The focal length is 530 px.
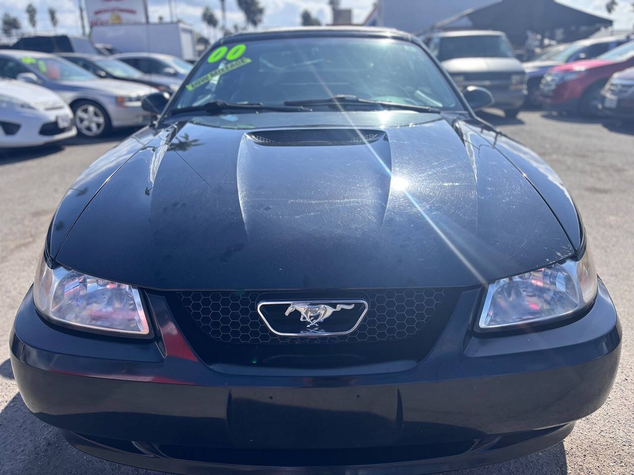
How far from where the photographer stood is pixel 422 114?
2650 millimetres

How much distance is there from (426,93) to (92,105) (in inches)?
295

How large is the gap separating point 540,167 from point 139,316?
159 cm

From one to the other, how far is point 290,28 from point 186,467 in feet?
9.15

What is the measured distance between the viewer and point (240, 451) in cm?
143

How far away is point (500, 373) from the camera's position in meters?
1.37

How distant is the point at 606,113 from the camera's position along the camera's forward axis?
921cm

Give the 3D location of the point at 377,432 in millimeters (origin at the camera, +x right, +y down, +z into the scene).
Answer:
(156, 506, 1383)

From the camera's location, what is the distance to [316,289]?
1391 millimetres

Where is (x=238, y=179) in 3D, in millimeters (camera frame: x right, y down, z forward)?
(-269, -200, 1833)

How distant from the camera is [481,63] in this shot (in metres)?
10.6

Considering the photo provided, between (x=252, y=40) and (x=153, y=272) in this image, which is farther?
(x=252, y=40)

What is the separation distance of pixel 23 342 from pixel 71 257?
27 centimetres

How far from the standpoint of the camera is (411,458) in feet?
4.62

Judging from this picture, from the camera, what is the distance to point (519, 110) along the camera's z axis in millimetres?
10742

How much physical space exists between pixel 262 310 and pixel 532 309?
29.3 inches

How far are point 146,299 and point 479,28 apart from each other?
29.1 metres

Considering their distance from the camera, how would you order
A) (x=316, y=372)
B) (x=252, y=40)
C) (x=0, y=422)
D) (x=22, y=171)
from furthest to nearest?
(x=22, y=171) → (x=252, y=40) → (x=0, y=422) → (x=316, y=372)

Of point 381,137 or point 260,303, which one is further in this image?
point 381,137

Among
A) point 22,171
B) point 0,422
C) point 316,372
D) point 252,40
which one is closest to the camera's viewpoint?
point 316,372

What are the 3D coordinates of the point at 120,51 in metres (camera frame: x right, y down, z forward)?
(-8.37, -7.93, 22.69)

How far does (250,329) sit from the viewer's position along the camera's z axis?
144cm

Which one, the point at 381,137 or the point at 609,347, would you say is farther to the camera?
the point at 381,137
